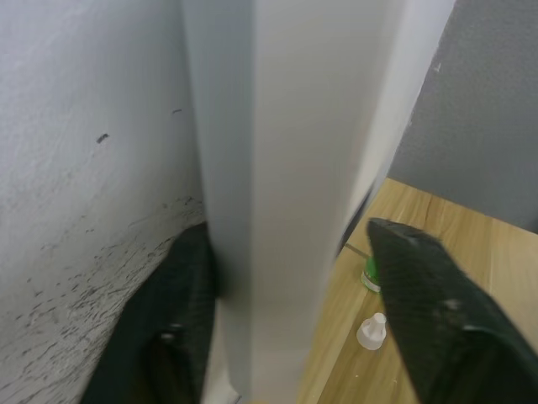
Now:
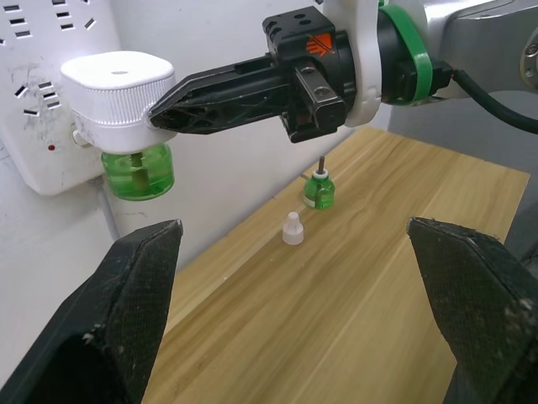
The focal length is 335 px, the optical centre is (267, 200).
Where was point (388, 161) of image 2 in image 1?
[429, 226]
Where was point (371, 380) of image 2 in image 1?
out of view
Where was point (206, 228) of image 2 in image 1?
hidden
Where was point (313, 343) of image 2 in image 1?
out of view
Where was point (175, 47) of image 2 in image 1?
hidden
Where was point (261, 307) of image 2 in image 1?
out of view
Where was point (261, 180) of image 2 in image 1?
hidden
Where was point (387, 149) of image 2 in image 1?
[422, 210]
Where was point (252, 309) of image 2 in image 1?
out of view
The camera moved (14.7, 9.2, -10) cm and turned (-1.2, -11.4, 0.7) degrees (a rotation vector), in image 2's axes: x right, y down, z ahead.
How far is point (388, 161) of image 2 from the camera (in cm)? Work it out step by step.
Same point in image 1: (429, 226)
Lens distortion: small
With the camera's turn undone = (429, 226) rotated by (1.2, 11.4, -0.7) degrees = (521, 219)
Disparity in x = 521 - 388 = 133 px
Pixels from centre = 521 - 267 = 254 px
Depth = (focal length * move right - pixels from centre * move ahead) / disparity = (335 * 14.7 - 254 * (-10)) / 133 = (4924.5 - (-2540)) / 133 = 7464.5 / 133 = 56.1 cm
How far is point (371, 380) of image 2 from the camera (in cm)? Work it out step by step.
Same point in image 1: out of view, so can't triangulate
Depth ~ 28.9 cm
